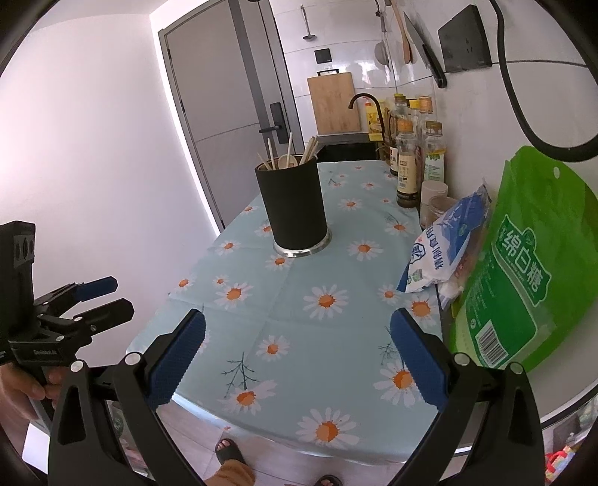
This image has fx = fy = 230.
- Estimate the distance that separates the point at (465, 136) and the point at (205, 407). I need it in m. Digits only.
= 0.54
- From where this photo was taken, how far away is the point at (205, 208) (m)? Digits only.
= 1.88
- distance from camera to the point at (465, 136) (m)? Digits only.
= 0.27
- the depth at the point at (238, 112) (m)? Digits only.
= 1.31
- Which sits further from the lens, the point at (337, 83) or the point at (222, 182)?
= point at (222, 182)
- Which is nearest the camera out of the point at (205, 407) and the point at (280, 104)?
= point at (205, 407)
